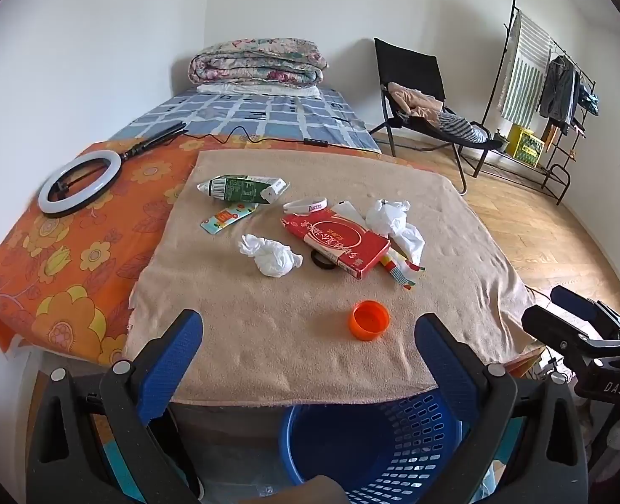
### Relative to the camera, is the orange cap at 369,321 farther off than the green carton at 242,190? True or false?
False.

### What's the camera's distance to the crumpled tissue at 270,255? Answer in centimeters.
32.4 centimeters or so.

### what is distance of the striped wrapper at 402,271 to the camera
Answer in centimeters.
The depth is 36.3 centimeters.

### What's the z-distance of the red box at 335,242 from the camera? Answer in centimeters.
The depth is 35.9 centimeters.

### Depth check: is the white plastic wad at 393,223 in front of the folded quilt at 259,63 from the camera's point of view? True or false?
True.

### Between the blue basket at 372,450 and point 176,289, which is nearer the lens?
Should be point 176,289.

